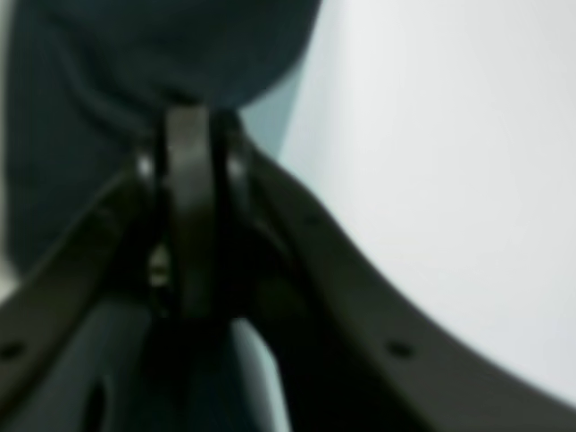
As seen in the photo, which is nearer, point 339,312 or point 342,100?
point 339,312

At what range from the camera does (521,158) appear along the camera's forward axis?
18.0 cm

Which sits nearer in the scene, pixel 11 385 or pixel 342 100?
pixel 11 385

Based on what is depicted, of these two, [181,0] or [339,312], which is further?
[181,0]

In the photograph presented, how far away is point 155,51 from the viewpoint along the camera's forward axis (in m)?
0.152

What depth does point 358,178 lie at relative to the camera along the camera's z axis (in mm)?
173

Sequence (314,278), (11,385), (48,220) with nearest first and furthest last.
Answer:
(11,385), (314,278), (48,220)

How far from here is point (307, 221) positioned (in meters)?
0.086

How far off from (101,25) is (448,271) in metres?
0.141

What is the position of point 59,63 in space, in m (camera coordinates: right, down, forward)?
(-0.075, -0.050, 0.148)

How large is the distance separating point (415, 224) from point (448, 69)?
0.056 m

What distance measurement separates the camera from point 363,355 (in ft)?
0.199

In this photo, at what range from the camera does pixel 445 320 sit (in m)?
0.172

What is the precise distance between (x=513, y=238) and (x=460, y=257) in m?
0.019

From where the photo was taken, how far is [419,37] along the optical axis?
178mm

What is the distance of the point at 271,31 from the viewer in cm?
16.1

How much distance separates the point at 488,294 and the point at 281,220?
11.4 centimetres

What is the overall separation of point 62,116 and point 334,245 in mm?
109

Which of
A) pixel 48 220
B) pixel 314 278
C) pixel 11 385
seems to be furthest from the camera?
pixel 48 220

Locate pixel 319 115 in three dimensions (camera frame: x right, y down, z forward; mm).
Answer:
(10, -35, 173)

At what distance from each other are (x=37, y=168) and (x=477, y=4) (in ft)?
0.530

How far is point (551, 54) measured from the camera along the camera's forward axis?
18.2 cm

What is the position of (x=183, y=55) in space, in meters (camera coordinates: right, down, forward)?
(-0.034, -0.052, 0.153)
